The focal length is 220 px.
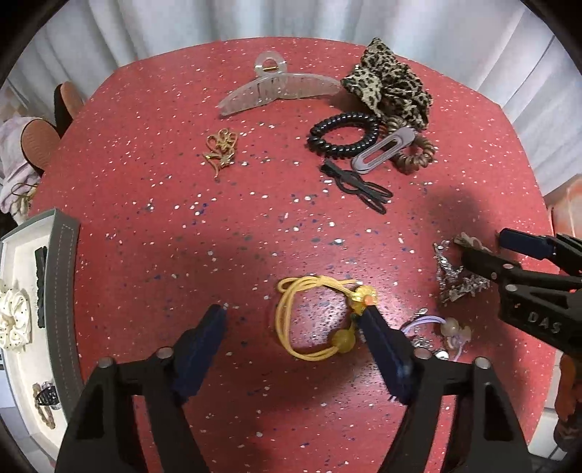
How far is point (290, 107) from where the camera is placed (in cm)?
17.4

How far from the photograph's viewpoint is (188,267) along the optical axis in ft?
0.441

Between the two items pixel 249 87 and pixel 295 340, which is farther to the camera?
pixel 249 87

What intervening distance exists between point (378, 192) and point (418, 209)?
0.035 meters

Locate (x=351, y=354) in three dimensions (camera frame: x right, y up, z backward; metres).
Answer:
(0.035, -0.063, -0.123)

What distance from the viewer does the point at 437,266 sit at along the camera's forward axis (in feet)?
0.458

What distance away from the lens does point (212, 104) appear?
0.176 meters

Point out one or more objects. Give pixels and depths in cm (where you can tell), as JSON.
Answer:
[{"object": "grey-rimmed jewelry box", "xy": [62, 290]}, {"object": "red speckled table", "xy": [182, 237], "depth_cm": 13.9}, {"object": "yellow elastic hair tie", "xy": [291, 319]}, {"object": "purple tie", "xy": [429, 323]}]

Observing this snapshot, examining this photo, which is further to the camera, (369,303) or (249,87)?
(249,87)

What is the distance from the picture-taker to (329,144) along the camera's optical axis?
0.494 ft

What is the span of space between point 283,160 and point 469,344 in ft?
0.666

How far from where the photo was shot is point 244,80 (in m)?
0.187

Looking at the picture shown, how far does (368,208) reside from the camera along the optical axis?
149 millimetres

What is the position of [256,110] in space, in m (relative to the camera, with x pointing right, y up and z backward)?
(-0.033, 0.125, -0.173)

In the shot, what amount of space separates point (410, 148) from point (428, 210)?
0.058 m

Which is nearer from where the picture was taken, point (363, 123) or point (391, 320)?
point (391, 320)

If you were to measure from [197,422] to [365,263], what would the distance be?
15.5 cm

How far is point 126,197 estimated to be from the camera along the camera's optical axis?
0.483 feet
